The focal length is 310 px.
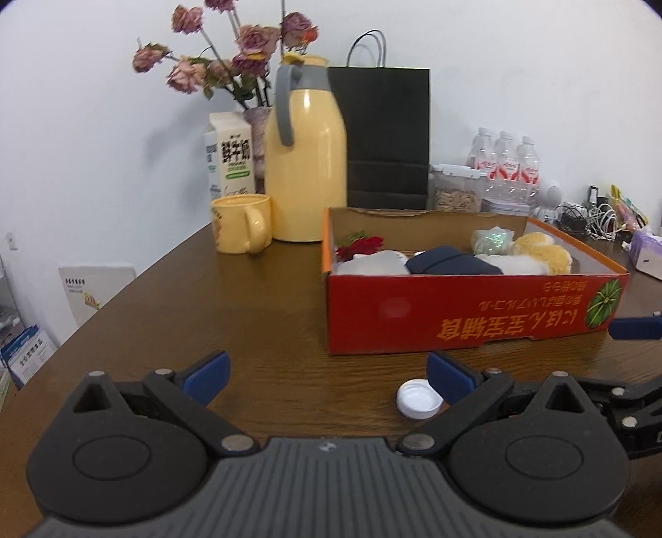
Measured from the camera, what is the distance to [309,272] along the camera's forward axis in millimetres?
396

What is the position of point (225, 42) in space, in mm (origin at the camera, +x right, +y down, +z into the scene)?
(-256, -580, 571)

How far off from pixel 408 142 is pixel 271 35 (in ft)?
1.10

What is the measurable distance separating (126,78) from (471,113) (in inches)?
36.91

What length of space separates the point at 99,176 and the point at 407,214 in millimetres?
896

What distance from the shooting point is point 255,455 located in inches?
2.13

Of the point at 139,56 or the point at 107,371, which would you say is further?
the point at 139,56

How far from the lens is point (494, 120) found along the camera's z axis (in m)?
0.62

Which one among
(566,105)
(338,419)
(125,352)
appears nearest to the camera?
(338,419)

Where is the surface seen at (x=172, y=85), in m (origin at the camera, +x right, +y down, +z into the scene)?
(-0.280, -0.343, 0.423)

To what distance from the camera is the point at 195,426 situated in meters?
0.06

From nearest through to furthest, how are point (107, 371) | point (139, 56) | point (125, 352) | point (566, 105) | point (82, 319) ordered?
point (107, 371), point (125, 352), point (139, 56), point (566, 105), point (82, 319)

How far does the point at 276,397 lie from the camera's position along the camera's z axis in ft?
0.66

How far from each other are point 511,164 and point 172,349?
767 mm

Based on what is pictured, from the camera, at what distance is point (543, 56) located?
1.686 feet

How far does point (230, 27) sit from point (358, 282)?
2.490ft

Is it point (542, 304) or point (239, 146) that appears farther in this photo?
point (239, 146)

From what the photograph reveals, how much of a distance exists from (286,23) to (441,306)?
53.1 cm

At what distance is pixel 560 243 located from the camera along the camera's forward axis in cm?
34.2

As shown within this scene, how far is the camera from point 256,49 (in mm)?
416

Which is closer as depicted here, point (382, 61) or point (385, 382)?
point (385, 382)

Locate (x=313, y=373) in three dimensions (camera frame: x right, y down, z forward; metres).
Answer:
(-0.012, 0.073, 0.224)

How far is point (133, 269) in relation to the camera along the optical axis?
83.6 centimetres
